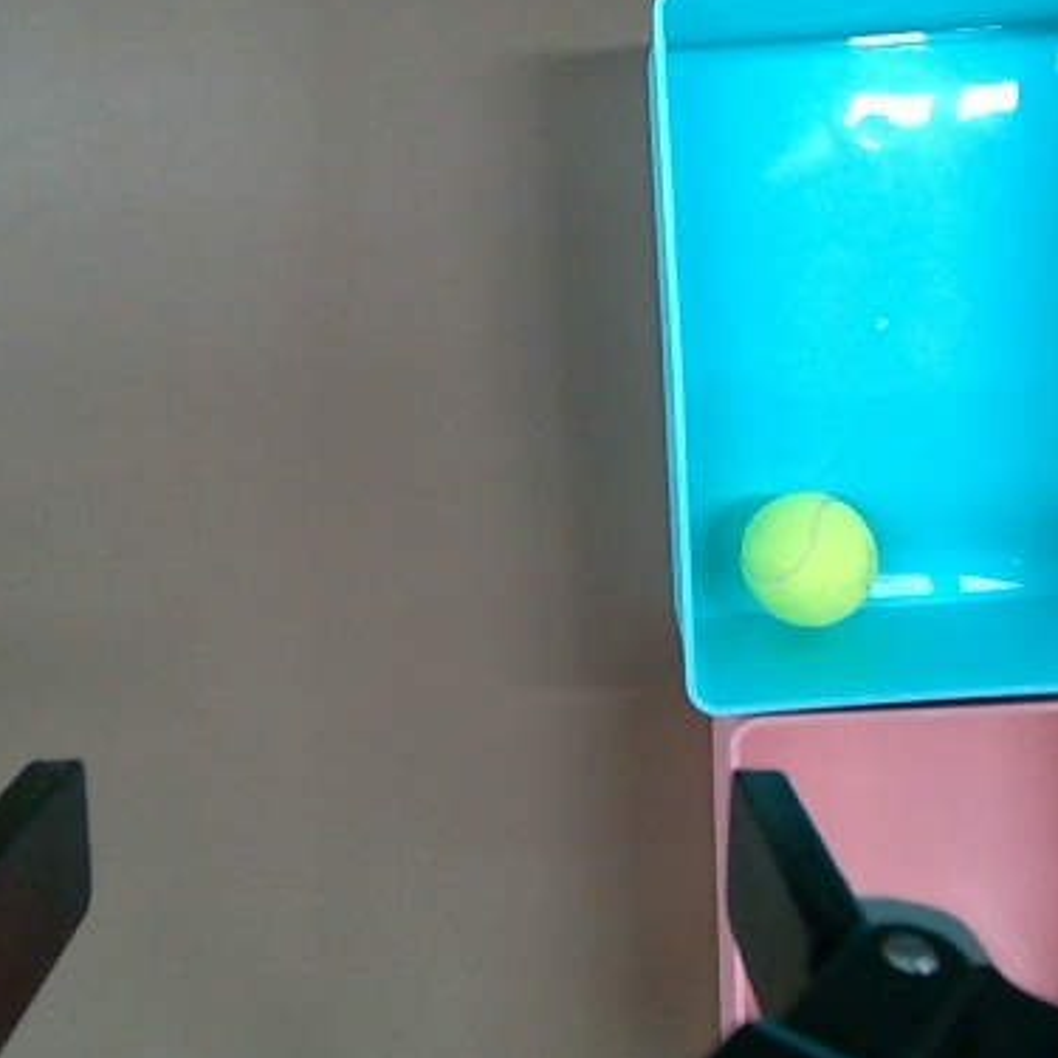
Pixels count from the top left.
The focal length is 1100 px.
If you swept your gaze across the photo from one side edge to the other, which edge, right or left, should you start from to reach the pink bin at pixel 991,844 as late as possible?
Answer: left
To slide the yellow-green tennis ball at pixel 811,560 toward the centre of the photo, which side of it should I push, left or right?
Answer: right
